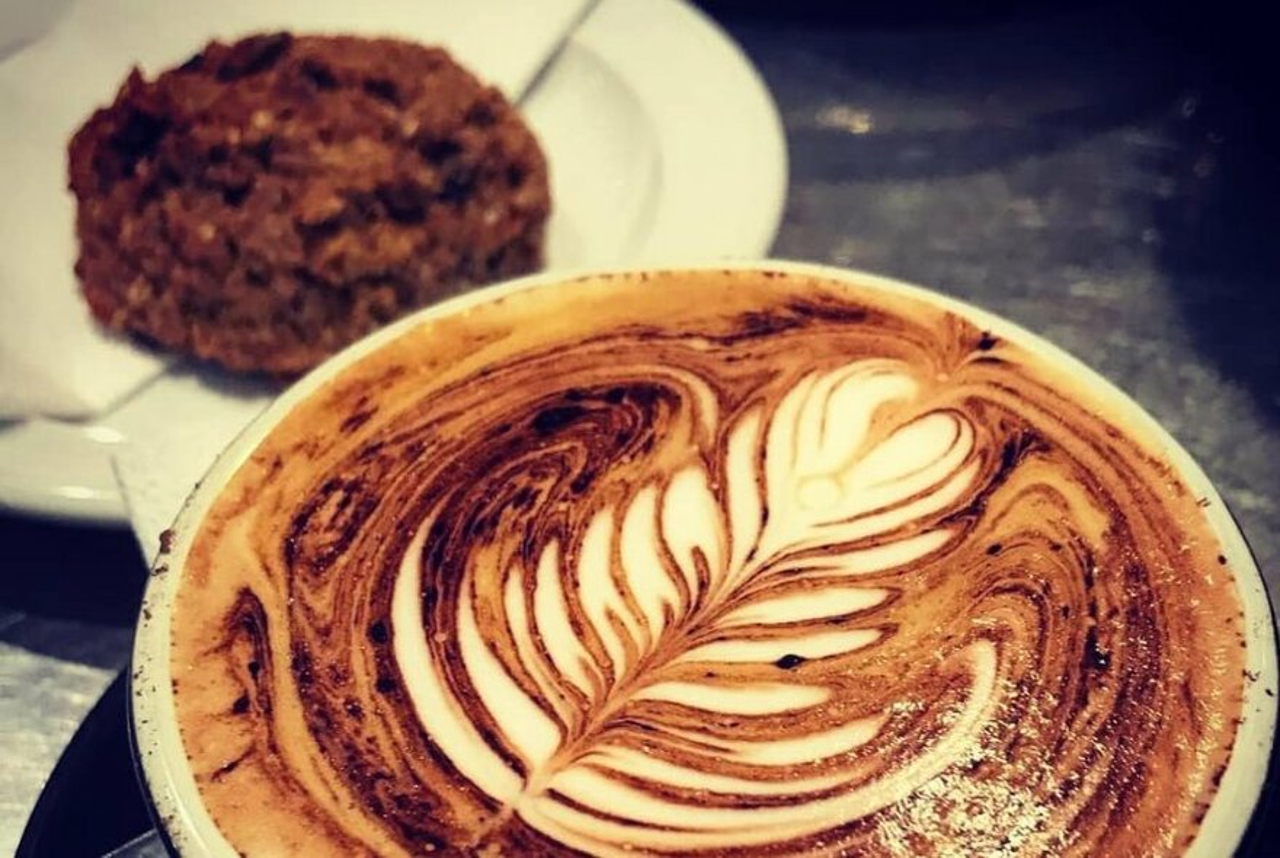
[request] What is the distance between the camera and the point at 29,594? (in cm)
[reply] 27.0 centimetres
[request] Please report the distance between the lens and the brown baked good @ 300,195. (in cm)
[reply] 28.2 centimetres
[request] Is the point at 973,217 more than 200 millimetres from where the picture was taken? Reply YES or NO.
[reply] YES
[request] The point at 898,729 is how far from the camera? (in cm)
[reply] 19.9 centimetres
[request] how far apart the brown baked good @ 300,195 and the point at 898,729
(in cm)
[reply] 13.2 centimetres
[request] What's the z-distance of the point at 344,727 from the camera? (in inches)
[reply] 7.9 inches
